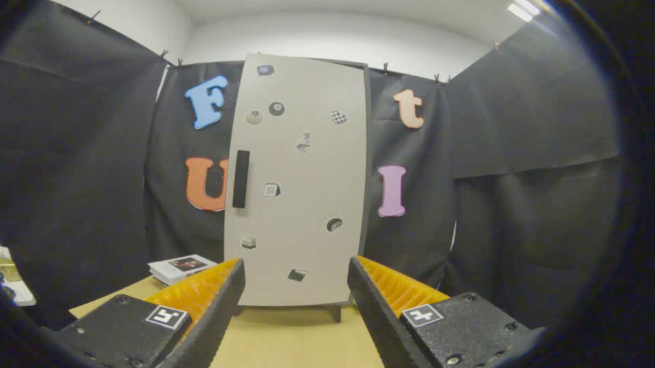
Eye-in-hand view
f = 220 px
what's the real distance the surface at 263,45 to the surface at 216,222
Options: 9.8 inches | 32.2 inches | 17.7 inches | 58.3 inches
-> 58.3 inches
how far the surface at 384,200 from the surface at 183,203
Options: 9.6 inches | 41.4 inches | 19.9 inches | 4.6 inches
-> 41.4 inches
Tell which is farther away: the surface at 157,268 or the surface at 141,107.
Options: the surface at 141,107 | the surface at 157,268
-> the surface at 141,107
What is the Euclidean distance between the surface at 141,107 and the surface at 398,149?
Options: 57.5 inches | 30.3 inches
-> 57.5 inches
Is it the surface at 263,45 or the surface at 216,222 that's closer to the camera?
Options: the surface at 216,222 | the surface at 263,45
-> the surface at 216,222
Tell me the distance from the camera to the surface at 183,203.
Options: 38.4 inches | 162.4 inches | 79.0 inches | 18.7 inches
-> 38.4 inches
